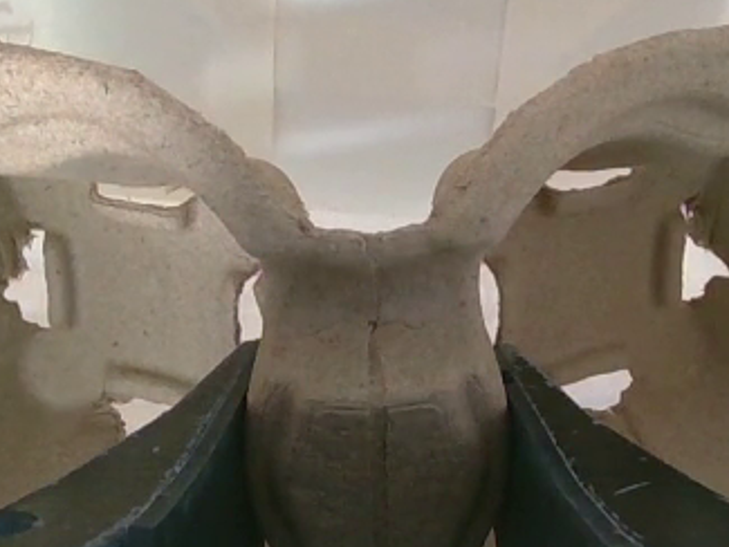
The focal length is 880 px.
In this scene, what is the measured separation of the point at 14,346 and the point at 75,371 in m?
0.012

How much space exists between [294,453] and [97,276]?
6.9cm

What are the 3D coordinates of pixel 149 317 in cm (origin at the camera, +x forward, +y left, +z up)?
(16.0, 3.9, -0.8)

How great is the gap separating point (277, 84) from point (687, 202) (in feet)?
0.524

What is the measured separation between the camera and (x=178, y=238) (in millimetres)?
150

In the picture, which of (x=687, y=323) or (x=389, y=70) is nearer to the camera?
(x=687, y=323)

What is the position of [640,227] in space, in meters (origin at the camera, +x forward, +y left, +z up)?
(0.156, -0.049, 0.008)

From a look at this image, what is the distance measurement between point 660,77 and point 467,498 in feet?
0.190

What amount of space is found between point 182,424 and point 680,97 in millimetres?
73

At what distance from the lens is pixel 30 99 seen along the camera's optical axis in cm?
10.5

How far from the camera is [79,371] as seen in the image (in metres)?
0.168

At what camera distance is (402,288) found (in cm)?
10.9

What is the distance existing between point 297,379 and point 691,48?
0.063 m

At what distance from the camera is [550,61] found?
27.3 centimetres

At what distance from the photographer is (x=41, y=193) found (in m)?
0.154

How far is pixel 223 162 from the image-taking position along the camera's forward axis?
0.105 m

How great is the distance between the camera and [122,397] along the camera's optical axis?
0.555ft

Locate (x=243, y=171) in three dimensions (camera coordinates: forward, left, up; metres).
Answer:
(0.106, 0.015, 0.012)

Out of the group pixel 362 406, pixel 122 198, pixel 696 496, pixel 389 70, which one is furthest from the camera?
pixel 389 70

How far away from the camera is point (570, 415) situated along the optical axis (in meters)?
0.105

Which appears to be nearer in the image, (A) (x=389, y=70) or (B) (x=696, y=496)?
(B) (x=696, y=496)

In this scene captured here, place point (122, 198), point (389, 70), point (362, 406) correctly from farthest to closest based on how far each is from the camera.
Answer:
point (389, 70)
point (122, 198)
point (362, 406)

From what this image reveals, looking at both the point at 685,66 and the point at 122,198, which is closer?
the point at 685,66
